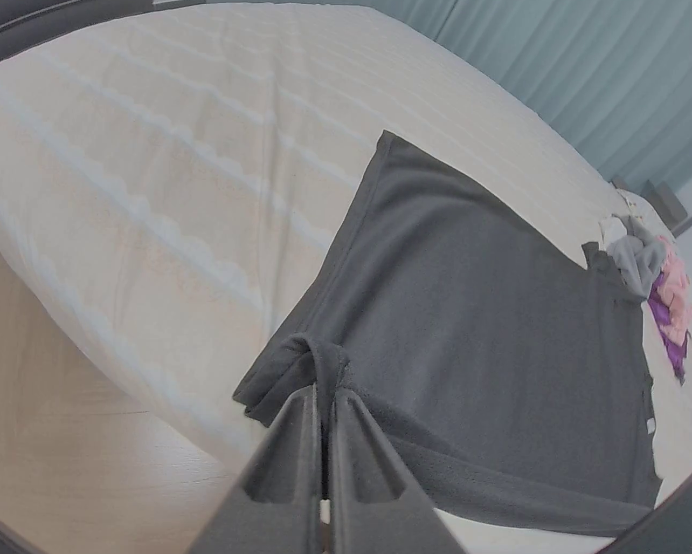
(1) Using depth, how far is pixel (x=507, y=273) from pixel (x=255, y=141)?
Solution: 28.6 cm
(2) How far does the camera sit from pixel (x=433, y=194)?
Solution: 28.0 cm
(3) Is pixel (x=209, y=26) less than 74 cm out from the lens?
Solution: yes
